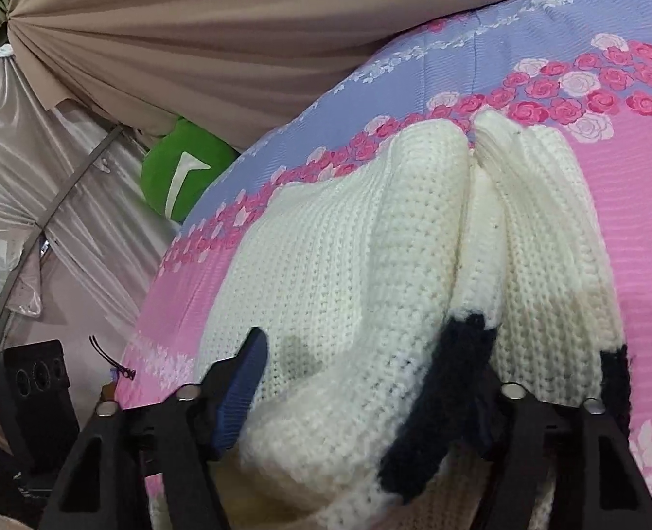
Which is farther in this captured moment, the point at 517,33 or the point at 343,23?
the point at 343,23

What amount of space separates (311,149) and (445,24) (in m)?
0.302

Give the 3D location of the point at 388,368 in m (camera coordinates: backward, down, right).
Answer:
(-0.084, 0.030, 0.018)

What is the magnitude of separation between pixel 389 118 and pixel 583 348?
31.6 centimetres

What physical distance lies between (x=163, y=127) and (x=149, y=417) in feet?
3.235

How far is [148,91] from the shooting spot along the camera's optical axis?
0.645m

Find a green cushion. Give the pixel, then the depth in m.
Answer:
[183,173], 0.828 m

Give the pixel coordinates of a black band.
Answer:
(446, 397)

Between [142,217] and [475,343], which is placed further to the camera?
[142,217]

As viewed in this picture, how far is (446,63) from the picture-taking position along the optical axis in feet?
0.937

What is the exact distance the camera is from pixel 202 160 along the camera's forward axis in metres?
0.813

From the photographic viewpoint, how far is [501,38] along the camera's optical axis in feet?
0.763

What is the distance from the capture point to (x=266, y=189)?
1.530 ft

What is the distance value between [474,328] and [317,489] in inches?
2.63

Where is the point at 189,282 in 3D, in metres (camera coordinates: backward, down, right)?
(-0.532, 0.034, -0.258)

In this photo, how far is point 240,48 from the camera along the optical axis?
49.0cm

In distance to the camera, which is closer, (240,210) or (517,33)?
(517,33)

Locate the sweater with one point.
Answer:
[373, 319]

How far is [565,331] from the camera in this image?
0.081 m

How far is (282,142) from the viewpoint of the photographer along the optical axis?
1.674 ft
